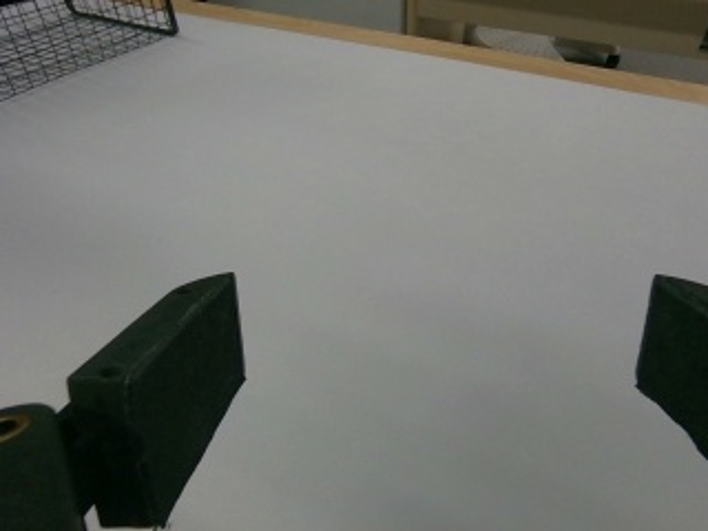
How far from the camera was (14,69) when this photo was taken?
1.368ft

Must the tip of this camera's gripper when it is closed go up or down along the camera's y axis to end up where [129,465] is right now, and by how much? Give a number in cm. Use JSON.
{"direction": "down", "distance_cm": 1.8}

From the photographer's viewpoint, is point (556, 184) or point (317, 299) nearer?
point (317, 299)

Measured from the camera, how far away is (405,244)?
243 millimetres

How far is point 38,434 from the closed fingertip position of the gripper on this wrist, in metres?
0.077

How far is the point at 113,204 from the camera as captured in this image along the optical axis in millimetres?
277

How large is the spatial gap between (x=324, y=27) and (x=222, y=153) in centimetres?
29.0

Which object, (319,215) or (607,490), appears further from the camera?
(319,215)

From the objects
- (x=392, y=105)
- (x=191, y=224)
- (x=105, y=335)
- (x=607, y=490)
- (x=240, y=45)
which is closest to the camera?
(x=607, y=490)

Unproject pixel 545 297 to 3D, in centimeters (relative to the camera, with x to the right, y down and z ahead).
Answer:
(8.8, 1.5, 21.2)

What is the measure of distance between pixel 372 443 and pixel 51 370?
0.423 feet

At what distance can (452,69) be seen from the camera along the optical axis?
404 mm

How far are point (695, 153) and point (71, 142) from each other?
411mm

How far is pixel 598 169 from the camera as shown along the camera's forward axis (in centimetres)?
28.8

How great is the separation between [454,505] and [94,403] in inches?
4.84

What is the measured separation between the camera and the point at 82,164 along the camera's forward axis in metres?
0.307

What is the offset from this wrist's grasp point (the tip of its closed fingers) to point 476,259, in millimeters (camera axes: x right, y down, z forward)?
(42, -11, 121)

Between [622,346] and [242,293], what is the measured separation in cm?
16.7

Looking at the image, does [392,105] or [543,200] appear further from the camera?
[392,105]

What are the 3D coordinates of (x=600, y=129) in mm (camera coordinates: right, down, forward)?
(174, -96, 323)

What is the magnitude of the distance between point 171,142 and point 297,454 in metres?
0.236

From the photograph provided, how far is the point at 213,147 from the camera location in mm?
319

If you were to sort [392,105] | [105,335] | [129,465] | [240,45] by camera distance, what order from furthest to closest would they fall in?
1. [240,45]
2. [392,105]
3. [105,335]
4. [129,465]

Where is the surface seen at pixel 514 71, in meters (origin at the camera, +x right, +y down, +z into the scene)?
(0.137, -0.165, 0.398)

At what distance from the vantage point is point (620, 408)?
171 millimetres

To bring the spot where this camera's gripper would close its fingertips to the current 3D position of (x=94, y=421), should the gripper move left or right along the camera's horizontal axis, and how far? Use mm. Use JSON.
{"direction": "left", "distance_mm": 52}

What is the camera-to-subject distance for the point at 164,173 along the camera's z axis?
0.298 meters
